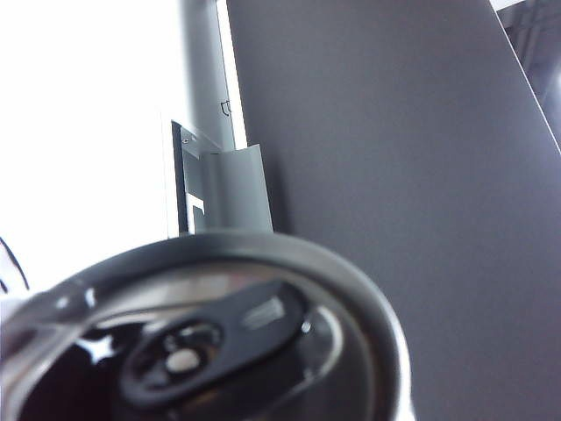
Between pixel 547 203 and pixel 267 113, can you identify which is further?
pixel 267 113

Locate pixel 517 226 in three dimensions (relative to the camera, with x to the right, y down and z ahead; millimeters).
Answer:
(215, 16, 372)

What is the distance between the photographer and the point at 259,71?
0.54 metres

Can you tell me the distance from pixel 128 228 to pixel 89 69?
12.9cm

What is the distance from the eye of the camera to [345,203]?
1.441 ft

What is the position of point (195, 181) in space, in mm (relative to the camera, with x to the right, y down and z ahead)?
(-94, -28, 414)

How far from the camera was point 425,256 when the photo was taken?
39.3cm

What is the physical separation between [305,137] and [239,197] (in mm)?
112

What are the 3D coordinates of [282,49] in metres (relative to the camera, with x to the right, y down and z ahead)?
(-0.004, -0.213, 0.533)

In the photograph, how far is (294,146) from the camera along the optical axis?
485 mm

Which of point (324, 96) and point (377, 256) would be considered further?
point (324, 96)

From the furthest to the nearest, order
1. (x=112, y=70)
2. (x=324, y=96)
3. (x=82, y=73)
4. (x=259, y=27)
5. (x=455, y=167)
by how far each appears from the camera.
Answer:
1. (x=259, y=27)
2. (x=324, y=96)
3. (x=455, y=167)
4. (x=112, y=70)
5. (x=82, y=73)

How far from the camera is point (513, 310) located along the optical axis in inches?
13.97

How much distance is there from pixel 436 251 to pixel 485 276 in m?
0.05

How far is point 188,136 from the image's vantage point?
426mm

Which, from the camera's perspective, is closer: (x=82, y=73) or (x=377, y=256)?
(x=82, y=73)

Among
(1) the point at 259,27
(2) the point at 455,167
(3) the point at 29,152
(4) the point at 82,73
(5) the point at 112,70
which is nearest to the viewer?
(3) the point at 29,152

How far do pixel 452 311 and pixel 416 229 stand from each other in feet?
0.28

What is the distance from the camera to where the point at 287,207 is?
46.5cm

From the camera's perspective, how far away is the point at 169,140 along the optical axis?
39.2 cm

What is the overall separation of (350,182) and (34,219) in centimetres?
30.6

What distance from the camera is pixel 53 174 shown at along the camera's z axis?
25.4 centimetres

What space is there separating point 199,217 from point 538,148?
0.34 m
